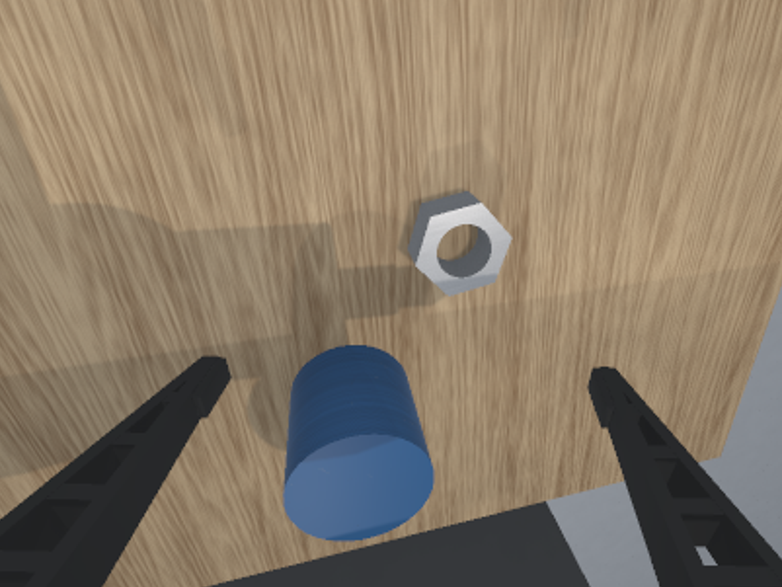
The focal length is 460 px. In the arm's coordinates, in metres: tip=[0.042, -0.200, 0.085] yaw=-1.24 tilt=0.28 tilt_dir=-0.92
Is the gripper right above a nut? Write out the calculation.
Nut: pixel (472, 262)
Where the gripper would land: (381, 274)
Gap right in the image ≈ 0.035 m
Gap up in the image ≈ 0.006 m
Image right, in the arm's axes = (cos(yaw), sin(yaw)) = (cos(-1.24), sin(-1.24)) = (0.325, -0.946)
Image up, in the arm's axes = (-sin(yaw), cos(yaw)) = (0.946, 0.325)
Move = gap right · image right + gap up · image up = 0.035 · (0.325, -0.946) + 0.006 · (0.946, 0.325) = (0.017, -0.031) m
Goal = tip + move = (0.042, -0.200) + (0.017, -0.031) = (0.059, -0.231) m
Length of the move = √(0.017² + (-0.031)²) = 0.035 m
Lined up (within 0.02 m)? 0.035 ≥ 0.02, so no
